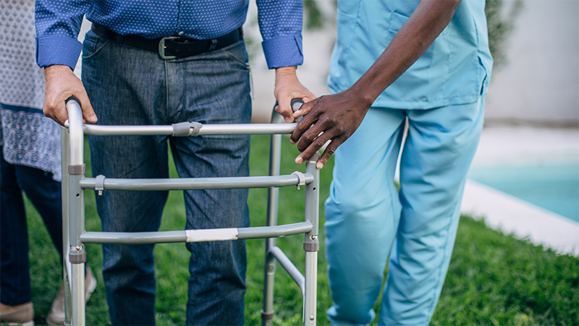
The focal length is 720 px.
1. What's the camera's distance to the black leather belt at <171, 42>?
1.74 m
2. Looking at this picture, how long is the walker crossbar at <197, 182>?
0.47 m
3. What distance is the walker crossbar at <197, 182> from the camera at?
1.48 m
